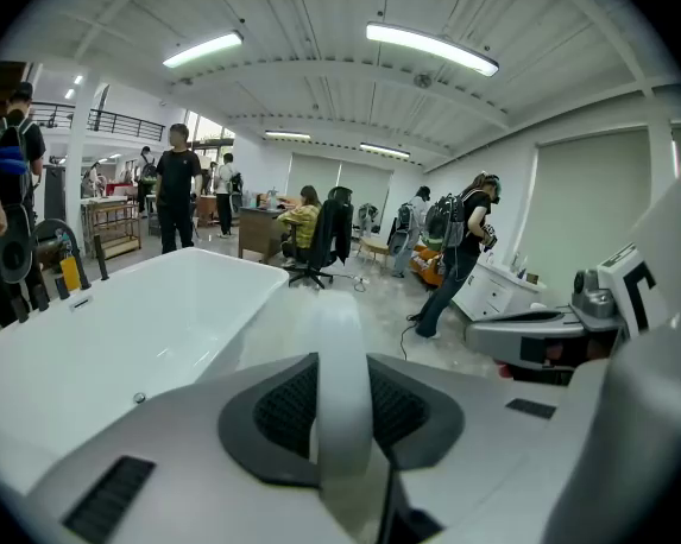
- Which is nearest the camera out of the spot at pixel (396, 195) and the spot at pixel (487, 228)? Tell me briefly.
- The spot at pixel (487, 228) is closer to the camera.
- Straight-line distance, the spot at pixel (248, 181) to the spot at pixel (487, 228)? Round it. Tell me briefly.
- Approximately 6.1 meters.
- How far does the spot at pixel (248, 181) lie from the point of view of this shot? Round it. Tell me briefly.
- Around 4.9 meters.
- What's the depth to the spot at pixel (404, 113)? Round it. Tell me briefly.
- 2.4 meters or so.
- In this photo, does the spot at pixel (325, 215) lie less than 2.9 meters from the point the shot was taken from?
- yes
- Determine whether the spot at pixel (376, 278) or the spot at pixel (302, 195) is closer to the camera. Tell me briefly.
- It looks like the spot at pixel (302, 195) is nearer.
